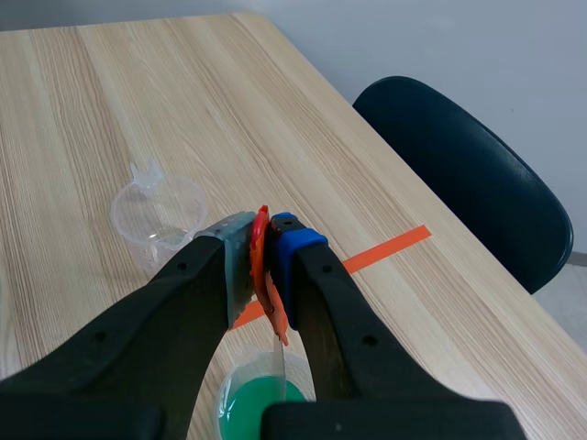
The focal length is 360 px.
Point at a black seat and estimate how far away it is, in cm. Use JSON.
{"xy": [468, 165], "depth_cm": 56.7}
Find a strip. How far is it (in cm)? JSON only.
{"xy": [408, 238], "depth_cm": 50.4}
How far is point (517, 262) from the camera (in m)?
0.511
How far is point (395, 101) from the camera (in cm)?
63.6
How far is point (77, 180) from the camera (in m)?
0.468
